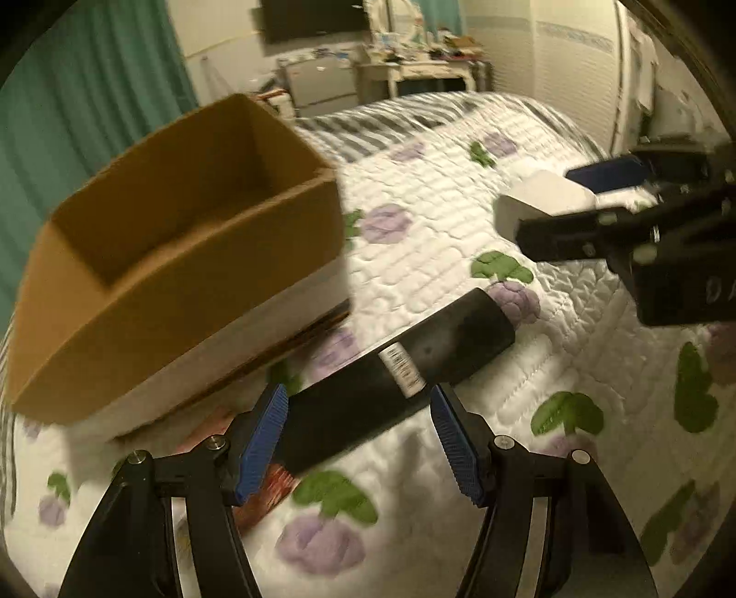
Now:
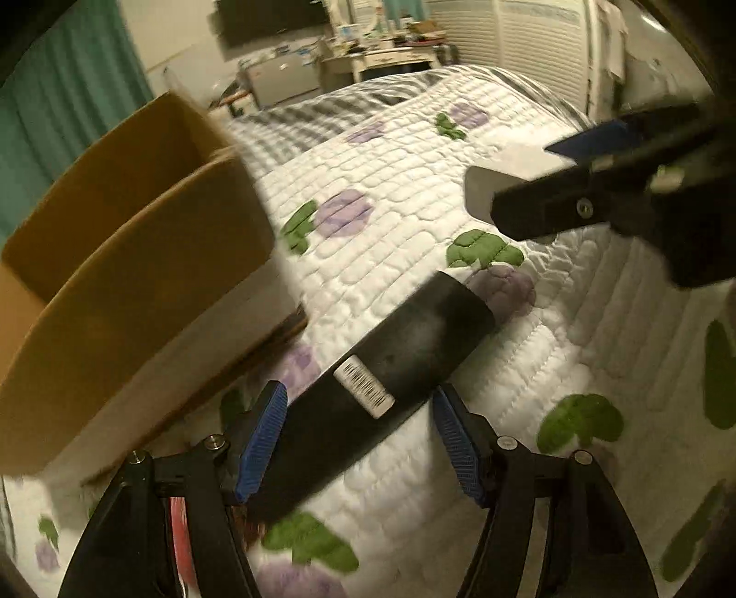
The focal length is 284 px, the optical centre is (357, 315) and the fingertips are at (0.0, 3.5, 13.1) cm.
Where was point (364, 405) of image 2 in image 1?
[400, 384]
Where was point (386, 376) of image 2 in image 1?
[422, 363]
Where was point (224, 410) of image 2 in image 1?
[271, 378]
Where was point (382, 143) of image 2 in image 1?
[421, 164]
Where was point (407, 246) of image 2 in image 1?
[438, 258]
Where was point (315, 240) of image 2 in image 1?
[359, 244]
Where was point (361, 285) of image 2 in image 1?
[398, 286]
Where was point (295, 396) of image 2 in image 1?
[335, 370]
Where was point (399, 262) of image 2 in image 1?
[431, 271]
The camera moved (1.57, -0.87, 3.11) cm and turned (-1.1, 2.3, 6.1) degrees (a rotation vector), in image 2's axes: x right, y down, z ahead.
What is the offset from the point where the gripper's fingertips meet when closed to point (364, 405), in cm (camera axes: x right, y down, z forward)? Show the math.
Match in image 1: (400, 384)
Lens distortion: small
Corrected for the turn = (400, 384) rotated by (1.1, -2.3, -6.1) degrees = (395, 374)
Disparity in x = 395 − 364 = 31 px
Pixels from centre = 395 − 357 = 38 px
Depth = (focal length × move right − pixels from centre × move ahead) ÷ disparity = (284 × 1.57 − 38 × 3.11) ÷ 31 = (445.88 − 118.18) ÷ 31 = 327.7 ÷ 31 = 10.6 cm
Right of the camera = (x − centre x) × depth ÷ focal length = (364 − 357) × 10.6 ÷ 284 = 0.3 cm
Down from the camera = (y − centre y) × depth ÷ focal length = (405 − 315) × 10.6 ÷ 284 = 3.4 cm
From the fingertips = (right, down, depth) − fingertips = (0.3, 3.4, 10.6) − (0.0, 3.5, 13.1) = (0.3, -0.1, -2.5) cm
Would closing now pinch that exact spot? yes
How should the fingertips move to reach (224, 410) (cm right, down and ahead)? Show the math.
Match in image 1: (271, 378)
Lens distortion: too large to triangulate
Estimated depth ≈ 13.5 cm
Right of the camera ≈ -7.2 cm
Down from the camera ≈ 5.1 cm
From the fingertips = (right, down, depth) − fingertips = (-7.2, 5.1, 13.5) − (0.0, 3.5, 13.1) = (-7.2, 1.6, 0.4) cm
Would closing now pinch that exact spot? no
